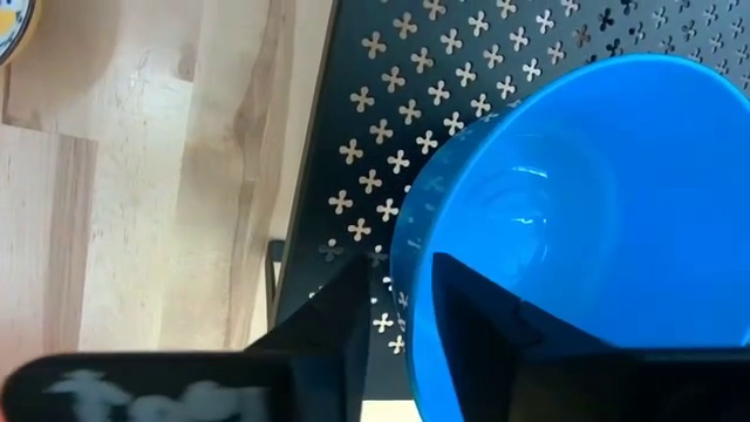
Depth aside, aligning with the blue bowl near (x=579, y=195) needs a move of 0.07 metres to the right and 0.01 metres up.
